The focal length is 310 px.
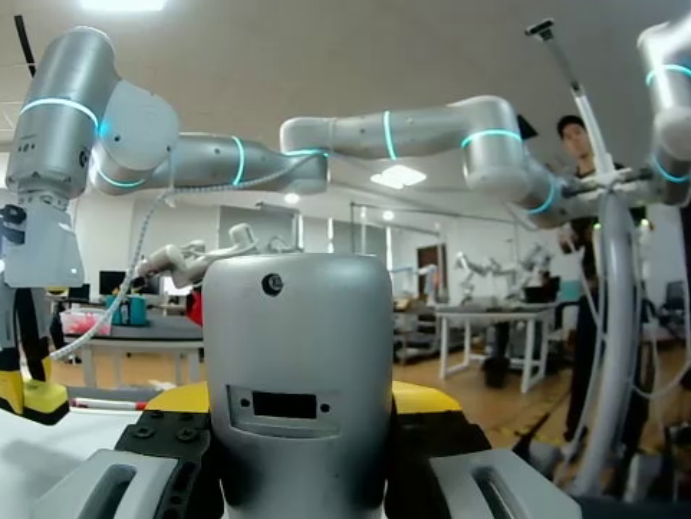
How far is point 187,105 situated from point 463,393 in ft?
12.22

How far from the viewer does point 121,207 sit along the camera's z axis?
138.09 inches

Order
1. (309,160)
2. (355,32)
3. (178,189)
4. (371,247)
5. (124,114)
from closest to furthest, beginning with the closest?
(124,114) → (178,189) → (309,160) → (355,32) → (371,247)

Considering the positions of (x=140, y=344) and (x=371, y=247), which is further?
(x=371, y=247)

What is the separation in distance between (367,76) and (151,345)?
7.811 feet

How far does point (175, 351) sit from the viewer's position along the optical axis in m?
1.12

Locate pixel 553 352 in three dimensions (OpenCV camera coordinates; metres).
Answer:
(2.766, 1.210, 3.176)

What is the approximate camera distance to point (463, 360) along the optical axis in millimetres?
3731

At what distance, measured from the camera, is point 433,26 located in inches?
61.30

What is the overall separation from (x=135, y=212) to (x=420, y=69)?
4.09 m

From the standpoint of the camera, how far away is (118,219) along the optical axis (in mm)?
3474

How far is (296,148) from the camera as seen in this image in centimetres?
58.6

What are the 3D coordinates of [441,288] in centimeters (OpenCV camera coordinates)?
(168.2, 49.9, 511.3)

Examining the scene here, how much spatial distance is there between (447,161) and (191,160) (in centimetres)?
380.5

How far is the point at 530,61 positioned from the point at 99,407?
2.94 meters

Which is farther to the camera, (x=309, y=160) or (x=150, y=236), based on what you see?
(x=150, y=236)

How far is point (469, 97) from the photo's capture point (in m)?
2.33

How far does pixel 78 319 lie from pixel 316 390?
135.6cm

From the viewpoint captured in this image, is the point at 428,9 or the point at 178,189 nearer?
the point at 178,189

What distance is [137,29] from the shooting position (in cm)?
124.3

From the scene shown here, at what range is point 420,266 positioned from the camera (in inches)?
217.22

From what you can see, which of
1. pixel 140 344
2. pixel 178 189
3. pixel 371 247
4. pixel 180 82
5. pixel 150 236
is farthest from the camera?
pixel 371 247

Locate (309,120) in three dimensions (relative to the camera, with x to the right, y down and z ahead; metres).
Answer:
(-0.069, -0.291, 0.586)
